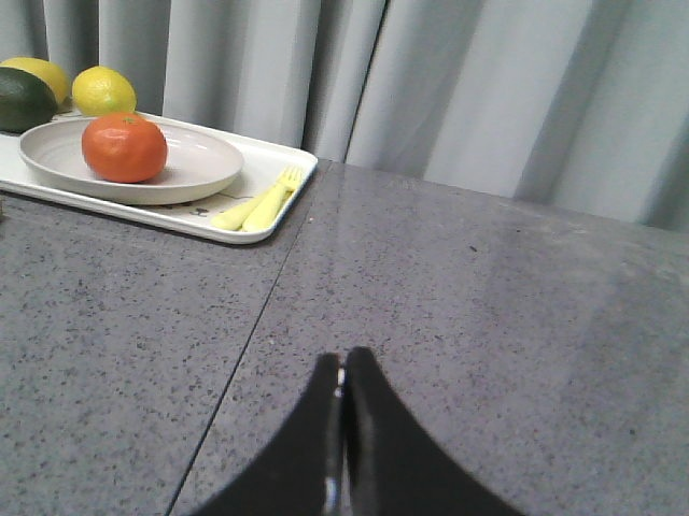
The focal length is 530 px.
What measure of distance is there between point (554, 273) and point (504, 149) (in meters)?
0.235

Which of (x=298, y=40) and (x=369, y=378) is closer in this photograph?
(x=369, y=378)

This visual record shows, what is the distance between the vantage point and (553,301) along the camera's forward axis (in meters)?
0.443

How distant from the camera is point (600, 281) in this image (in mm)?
499

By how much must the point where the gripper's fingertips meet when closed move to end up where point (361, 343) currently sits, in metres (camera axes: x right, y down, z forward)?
(0.008, 0.031, 0.222)

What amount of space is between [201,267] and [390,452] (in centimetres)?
33.4

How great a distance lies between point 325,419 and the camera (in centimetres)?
8.4

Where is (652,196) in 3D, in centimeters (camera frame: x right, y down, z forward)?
(38.5, -6.4, 67.2)

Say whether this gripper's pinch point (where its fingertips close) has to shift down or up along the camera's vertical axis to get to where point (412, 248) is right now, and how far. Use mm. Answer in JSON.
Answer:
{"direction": "up", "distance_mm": 30}

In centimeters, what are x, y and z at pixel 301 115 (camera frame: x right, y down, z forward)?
(-6.1, -17.2, 69.3)

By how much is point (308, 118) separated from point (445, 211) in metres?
0.234

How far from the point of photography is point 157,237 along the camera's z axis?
42.0cm

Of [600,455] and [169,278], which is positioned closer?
[600,455]

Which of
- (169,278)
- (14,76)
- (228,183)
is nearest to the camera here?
(169,278)

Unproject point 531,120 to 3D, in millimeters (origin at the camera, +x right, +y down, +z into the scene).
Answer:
(226, -155, 654)

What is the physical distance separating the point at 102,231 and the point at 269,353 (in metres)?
0.190

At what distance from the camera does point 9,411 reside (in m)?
0.243

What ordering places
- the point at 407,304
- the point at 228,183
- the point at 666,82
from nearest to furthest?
the point at 407,304
the point at 228,183
the point at 666,82

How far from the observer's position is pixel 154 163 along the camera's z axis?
482mm

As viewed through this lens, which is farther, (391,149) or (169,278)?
(391,149)

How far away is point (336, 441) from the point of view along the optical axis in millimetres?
79

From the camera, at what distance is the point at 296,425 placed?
0.083 meters

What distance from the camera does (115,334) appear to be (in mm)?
302

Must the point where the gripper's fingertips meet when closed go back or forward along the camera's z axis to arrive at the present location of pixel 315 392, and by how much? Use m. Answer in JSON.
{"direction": "back", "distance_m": 0.024}

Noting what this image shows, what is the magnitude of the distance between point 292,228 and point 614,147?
1.431ft

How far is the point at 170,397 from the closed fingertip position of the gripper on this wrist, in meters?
0.181

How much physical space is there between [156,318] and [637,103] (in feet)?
1.960
